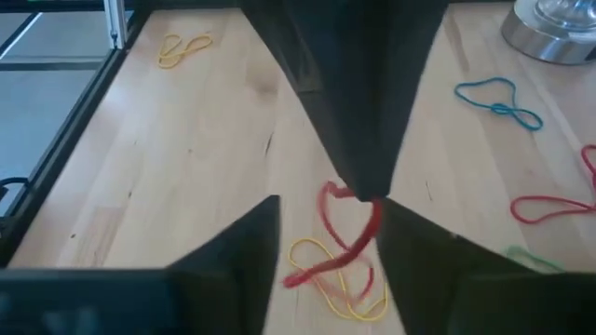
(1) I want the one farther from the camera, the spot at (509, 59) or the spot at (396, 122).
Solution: the spot at (509, 59)
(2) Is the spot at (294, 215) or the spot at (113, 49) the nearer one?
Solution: the spot at (294, 215)
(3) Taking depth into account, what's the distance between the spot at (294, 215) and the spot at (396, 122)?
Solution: 0.220 meters
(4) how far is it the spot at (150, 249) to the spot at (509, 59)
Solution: 0.487 meters
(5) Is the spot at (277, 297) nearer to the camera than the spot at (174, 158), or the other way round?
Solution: the spot at (277, 297)
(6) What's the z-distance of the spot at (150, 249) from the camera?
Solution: 0.278 meters
